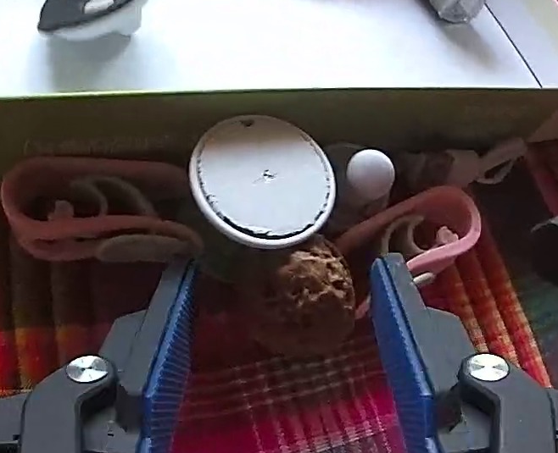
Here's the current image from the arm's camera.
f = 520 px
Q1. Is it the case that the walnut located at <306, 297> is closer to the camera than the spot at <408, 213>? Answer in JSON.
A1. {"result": true}

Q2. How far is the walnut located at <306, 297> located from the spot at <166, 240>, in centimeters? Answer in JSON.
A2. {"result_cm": 3.5}

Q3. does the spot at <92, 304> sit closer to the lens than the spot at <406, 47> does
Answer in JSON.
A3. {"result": true}

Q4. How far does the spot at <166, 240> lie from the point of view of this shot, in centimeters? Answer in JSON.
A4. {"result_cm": 11.9}

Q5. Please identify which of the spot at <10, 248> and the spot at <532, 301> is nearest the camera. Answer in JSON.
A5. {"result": "spot at <10, 248>"}

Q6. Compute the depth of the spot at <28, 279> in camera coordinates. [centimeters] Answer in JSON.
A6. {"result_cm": 12.1}

